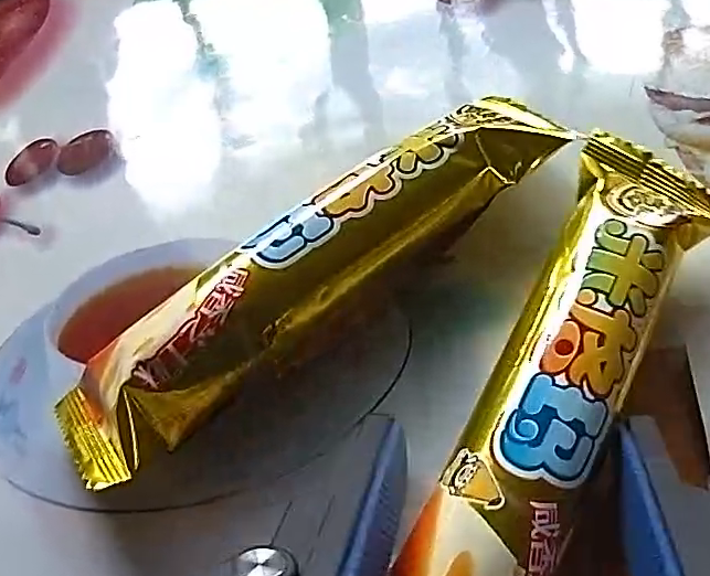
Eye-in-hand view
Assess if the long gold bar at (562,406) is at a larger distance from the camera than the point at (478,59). nope
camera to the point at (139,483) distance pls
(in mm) Depth: 136 mm.
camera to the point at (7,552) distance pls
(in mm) I'd say 131 mm.
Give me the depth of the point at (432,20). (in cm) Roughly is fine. Maybe 20 cm.
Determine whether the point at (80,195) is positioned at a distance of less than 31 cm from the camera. yep
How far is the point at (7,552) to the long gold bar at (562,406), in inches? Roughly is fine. Best guess: 5 in.
